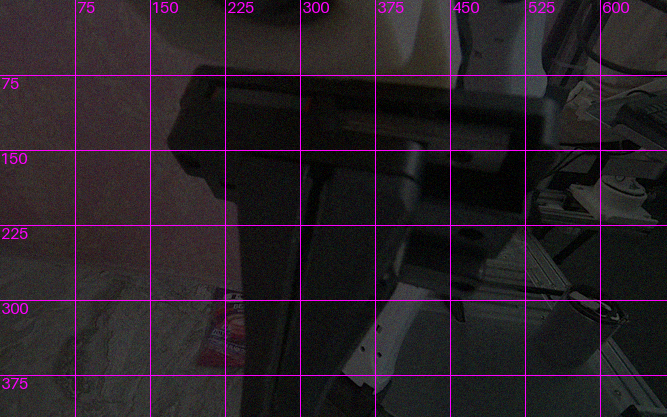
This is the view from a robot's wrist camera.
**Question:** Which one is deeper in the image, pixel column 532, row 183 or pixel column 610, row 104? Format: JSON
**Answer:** {"answer": "pixel column 610, row 104"}

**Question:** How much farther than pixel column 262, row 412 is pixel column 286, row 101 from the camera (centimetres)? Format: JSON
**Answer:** {"answer_cm": 2}

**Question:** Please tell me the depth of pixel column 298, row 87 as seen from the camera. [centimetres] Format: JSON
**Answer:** {"answer_cm": 11}

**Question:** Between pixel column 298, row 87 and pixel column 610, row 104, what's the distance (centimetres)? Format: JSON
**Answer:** {"answer_cm": 61}

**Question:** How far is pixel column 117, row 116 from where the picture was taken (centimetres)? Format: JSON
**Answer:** {"answer_cm": 61}

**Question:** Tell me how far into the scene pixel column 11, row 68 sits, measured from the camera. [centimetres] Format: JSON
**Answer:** {"answer_cm": 55}

